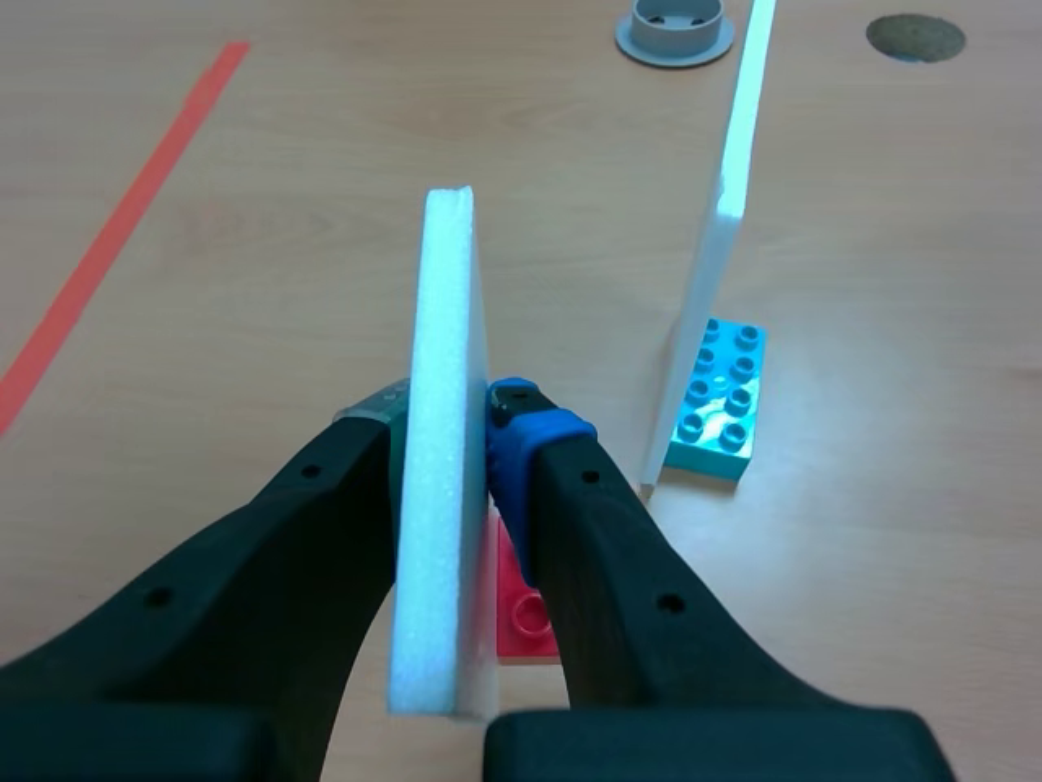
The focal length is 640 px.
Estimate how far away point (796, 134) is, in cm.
37.7
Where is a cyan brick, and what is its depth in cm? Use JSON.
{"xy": [717, 424], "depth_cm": 25.0}
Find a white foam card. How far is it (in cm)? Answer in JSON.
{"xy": [437, 540], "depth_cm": 8.1}
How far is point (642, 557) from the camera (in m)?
0.071
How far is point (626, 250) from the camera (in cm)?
33.6
